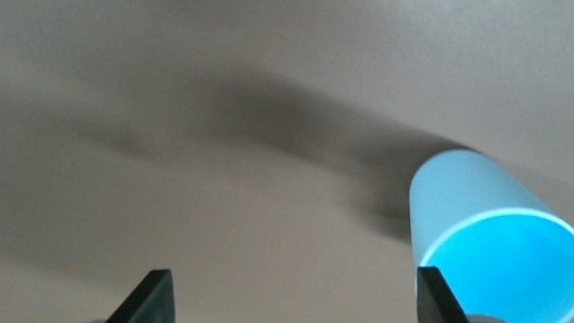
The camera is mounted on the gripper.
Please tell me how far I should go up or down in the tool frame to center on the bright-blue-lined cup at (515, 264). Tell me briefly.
Move the gripper 0.8 inches down.

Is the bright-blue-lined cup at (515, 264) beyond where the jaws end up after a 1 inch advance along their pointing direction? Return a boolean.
true

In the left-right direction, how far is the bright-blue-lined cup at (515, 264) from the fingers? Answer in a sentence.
The lateral shift required before the jaws line up with the bright-blue-lined cup at (515, 264) is 4.4 inches to the right.

